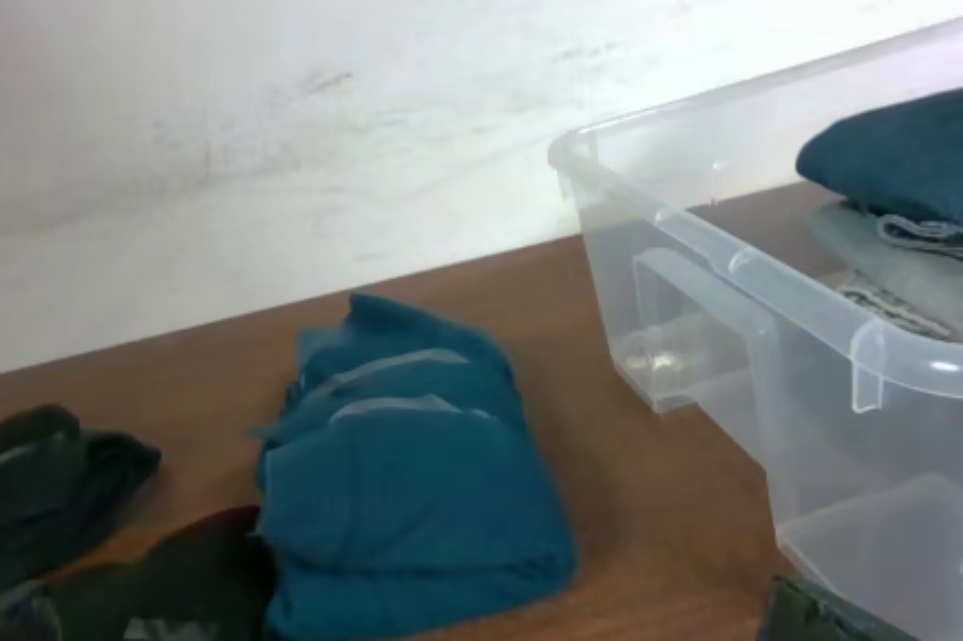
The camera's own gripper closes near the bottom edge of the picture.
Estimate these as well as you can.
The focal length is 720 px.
the blue cloth @ 411,524 offset from the jaw tips along pointing direction:
149 mm
sideways alignment to the garment @ 9,505:
left: 223 mm
jaw tips to the garment @ 9,505 forward along the tool axis:
244 mm
